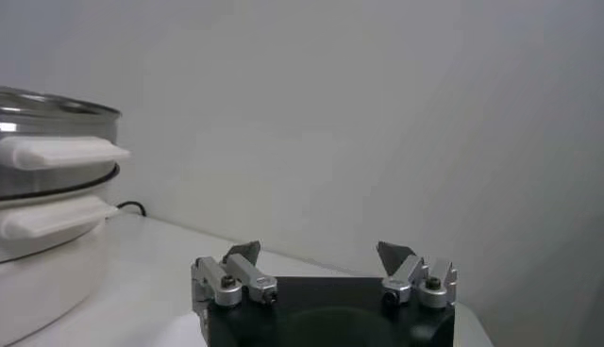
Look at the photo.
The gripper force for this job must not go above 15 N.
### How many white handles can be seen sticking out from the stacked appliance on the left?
There are two white handles.

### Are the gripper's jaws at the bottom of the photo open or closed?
The gripper's jaws are open.

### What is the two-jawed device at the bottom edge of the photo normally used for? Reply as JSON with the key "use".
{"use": "gripping and picking up objects"}

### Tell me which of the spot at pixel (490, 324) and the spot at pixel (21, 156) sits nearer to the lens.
spot at pixel (21, 156)

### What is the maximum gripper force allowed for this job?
The maximum gripper force allowed is 15 N.

